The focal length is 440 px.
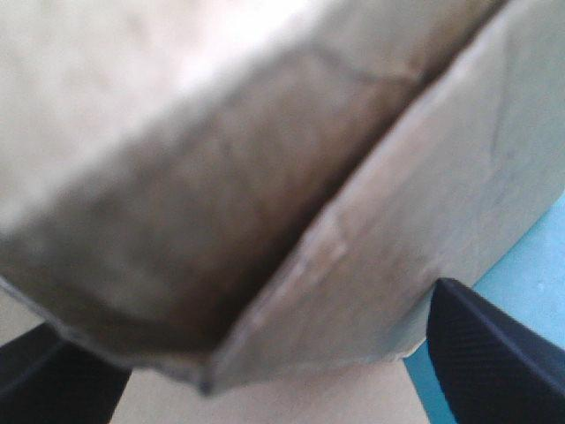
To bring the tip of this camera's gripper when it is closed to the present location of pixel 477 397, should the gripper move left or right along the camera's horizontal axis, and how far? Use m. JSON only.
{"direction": "right", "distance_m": 0.041}

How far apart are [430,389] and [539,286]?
0.220 ft

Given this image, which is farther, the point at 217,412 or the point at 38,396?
the point at 217,412

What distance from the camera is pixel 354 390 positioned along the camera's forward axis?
0.668 ft

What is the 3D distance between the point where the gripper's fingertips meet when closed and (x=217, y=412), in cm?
12.8

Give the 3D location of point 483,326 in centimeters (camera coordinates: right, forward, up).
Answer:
(4.3, 9.4, -2.9)

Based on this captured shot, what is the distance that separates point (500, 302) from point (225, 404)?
0.140 metres

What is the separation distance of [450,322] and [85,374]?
0.084m

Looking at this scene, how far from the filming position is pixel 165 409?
0.226m

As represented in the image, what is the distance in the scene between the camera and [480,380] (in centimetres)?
9.5

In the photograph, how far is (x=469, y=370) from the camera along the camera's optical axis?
0.099 m

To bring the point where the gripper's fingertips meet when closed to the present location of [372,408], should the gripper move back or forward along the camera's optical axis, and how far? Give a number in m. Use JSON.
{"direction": "forward", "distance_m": 0.077}

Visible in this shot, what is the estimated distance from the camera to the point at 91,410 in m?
0.094

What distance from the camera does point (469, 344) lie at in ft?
0.326

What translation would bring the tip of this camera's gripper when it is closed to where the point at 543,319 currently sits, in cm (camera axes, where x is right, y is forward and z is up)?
(11.3, 7.0, -2.4)

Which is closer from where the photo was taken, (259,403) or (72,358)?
(72,358)

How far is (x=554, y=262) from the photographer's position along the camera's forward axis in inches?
7.84

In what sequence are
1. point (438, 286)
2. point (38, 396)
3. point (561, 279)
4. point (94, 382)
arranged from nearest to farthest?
point (38, 396) < point (94, 382) < point (438, 286) < point (561, 279)

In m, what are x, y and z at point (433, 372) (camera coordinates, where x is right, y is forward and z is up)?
(0.068, 0.197, -0.081)

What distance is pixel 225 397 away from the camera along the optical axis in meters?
0.220

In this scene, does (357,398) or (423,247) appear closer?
(423,247)

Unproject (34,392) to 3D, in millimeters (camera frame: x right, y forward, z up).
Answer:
(-41, 72, -33)

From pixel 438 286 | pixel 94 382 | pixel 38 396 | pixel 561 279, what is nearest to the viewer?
pixel 38 396

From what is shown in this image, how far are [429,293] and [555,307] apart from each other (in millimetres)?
100

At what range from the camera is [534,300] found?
0.643 feet

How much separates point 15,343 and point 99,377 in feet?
0.071
